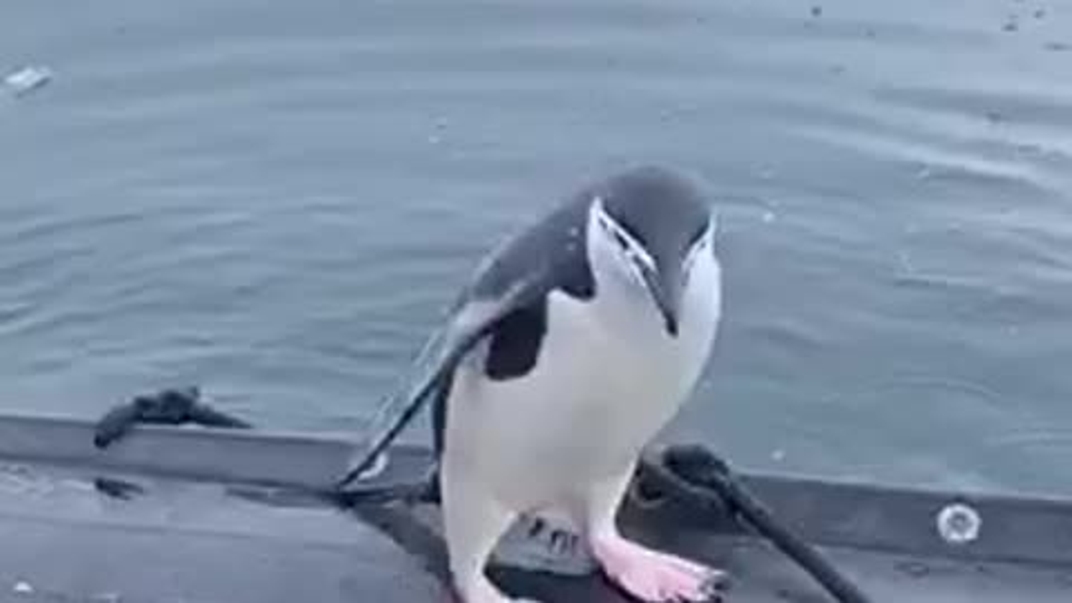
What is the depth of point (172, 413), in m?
3.619
